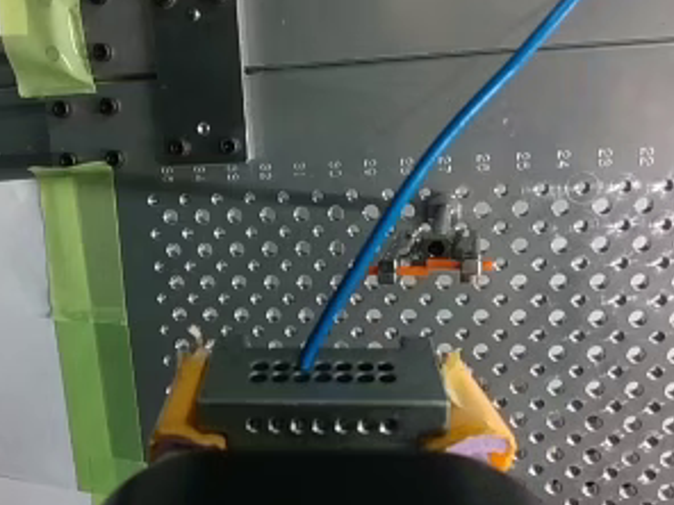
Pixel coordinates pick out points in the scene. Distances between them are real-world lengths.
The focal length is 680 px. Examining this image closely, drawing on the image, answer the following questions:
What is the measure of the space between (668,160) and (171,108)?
0.869 feet

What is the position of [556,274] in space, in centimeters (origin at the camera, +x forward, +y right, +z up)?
(37.5, 11.8, -1.2)

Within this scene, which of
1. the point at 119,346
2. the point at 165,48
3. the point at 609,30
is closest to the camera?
the point at 609,30

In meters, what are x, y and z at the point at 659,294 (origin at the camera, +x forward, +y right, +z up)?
(0.368, 0.169, -0.022)

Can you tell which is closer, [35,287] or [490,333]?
[490,333]

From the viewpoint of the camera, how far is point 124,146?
0.402 meters

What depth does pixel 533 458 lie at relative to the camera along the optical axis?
395 mm

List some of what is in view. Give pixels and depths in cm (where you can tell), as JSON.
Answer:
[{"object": "blue cable", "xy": [406, 194]}, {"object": "orange-tipped clip", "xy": [433, 262], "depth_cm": 22.5}, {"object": "connector", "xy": [326, 381]}]

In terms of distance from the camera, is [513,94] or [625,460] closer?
[513,94]

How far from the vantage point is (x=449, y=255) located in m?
0.234

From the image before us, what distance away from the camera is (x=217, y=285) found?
16.07 inches

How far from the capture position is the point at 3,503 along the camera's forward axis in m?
0.468

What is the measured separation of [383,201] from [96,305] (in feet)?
0.629

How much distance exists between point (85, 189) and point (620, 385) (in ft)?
1.075

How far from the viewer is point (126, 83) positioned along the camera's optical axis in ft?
1.296

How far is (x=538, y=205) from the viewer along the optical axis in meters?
0.370

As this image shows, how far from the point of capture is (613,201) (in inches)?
14.30

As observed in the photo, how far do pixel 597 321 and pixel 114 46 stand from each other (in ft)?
1.013
